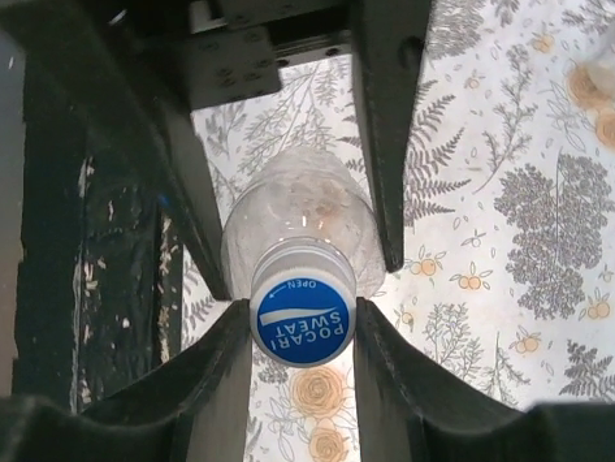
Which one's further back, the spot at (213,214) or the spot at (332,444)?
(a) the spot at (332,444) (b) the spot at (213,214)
(a)

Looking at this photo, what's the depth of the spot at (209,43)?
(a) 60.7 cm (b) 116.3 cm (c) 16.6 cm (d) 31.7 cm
(c)

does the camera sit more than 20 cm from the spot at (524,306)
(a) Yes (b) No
(a)

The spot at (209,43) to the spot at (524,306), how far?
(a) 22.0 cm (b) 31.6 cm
(b)

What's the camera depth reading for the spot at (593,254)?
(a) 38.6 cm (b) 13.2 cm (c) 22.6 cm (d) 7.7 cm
(a)

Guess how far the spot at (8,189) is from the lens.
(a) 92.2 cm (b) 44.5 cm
(b)

